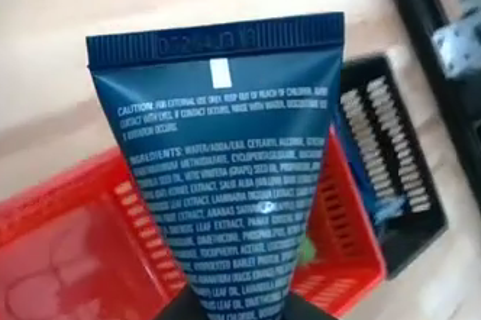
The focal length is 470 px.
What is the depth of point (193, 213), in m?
0.082
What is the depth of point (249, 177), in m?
0.081
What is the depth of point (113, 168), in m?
0.235
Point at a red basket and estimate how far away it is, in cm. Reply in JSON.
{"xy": [63, 264], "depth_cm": 24.7}
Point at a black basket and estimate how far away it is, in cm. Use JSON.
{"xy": [374, 112], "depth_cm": 39.6}
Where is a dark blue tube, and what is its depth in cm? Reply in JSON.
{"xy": [216, 93], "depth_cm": 8.1}
